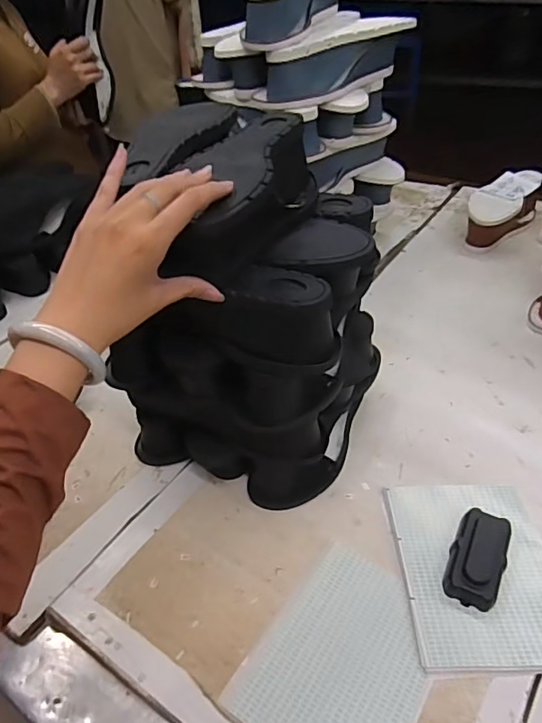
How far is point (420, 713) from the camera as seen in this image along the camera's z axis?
0.429 m

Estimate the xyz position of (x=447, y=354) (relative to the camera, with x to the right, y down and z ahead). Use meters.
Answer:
(0.270, -0.007, 0.812)

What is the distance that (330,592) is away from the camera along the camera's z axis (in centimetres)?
51.8

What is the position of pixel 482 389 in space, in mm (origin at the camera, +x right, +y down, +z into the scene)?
(301, 44, 752)

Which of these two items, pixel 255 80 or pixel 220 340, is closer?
pixel 220 340

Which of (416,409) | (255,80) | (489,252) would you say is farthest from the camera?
(489,252)

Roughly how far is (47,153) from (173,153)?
774mm

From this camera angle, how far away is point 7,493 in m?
0.319

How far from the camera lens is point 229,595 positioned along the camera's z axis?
51.2 centimetres

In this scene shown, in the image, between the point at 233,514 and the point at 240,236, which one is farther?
the point at 233,514

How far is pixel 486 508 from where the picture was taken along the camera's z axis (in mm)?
587

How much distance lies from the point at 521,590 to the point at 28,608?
511mm

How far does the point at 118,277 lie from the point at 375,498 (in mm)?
399

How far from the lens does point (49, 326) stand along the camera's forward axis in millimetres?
359

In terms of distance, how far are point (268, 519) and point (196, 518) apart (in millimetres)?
84

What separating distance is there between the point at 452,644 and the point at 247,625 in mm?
197

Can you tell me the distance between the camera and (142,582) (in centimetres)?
52.6

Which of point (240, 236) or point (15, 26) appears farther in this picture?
point (15, 26)

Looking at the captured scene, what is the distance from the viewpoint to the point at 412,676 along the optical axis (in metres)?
0.452

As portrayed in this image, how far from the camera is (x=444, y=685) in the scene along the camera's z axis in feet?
1.458

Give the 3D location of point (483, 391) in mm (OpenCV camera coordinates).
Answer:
(302, 46, 749)

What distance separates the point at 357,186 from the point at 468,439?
1.707ft

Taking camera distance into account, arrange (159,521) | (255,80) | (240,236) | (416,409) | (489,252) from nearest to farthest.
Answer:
(240,236)
(159,521)
(416,409)
(255,80)
(489,252)
